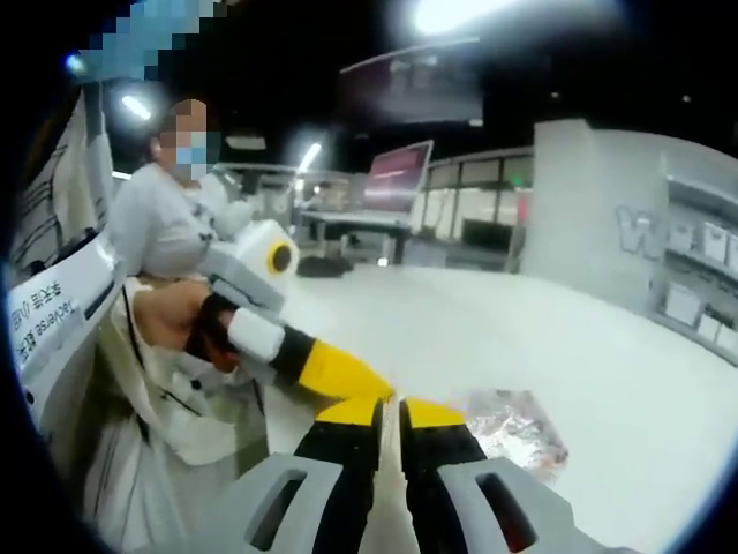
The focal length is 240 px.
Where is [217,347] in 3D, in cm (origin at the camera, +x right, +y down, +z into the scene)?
(-11.3, 4.3, 13.6)

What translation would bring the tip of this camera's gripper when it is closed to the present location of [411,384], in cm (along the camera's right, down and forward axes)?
(1.3, 2.7, 6.2)

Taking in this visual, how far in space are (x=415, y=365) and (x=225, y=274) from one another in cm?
18.0

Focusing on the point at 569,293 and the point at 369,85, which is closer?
the point at 369,85

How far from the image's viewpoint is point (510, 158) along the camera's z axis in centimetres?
305.8

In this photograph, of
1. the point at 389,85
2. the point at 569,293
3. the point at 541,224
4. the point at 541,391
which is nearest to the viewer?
the point at 541,391

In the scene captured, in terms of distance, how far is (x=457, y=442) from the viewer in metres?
0.070

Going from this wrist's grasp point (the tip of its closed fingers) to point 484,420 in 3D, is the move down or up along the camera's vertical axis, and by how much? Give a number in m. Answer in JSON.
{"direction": "down", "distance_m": 0.039}

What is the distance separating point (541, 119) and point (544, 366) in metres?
3.304

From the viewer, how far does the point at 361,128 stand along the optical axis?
723 mm

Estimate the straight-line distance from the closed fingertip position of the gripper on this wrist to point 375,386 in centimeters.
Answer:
1.6

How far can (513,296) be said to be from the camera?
1.936ft

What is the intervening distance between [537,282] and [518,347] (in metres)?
0.876

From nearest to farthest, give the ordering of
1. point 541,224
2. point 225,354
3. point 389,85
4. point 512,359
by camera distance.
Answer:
point 225,354 → point 512,359 → point 389,85 → point 541,224

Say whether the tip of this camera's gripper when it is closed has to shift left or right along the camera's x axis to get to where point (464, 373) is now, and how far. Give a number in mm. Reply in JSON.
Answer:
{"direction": "right", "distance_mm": 66}

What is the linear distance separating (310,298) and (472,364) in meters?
0.252

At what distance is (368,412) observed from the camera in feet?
0.314

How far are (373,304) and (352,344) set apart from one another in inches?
5.54

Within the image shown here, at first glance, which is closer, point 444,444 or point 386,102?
point 444,444

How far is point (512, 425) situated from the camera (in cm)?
13.6

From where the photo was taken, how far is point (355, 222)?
60.8cm

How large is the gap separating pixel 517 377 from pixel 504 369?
19 mm

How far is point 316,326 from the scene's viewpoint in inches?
10.95

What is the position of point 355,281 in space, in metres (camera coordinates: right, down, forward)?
(-0.055, -0.010, 0.512)

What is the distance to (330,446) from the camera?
0.230 ft

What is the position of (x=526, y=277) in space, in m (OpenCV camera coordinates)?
(0.717, -0.041, 1.066)
